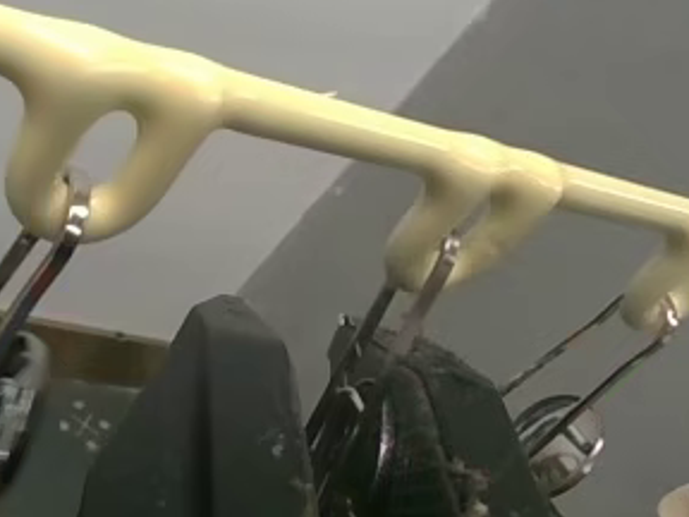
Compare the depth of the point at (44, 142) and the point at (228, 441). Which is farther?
point at (44, 142)
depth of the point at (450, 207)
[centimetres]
11
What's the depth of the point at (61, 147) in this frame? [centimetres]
9
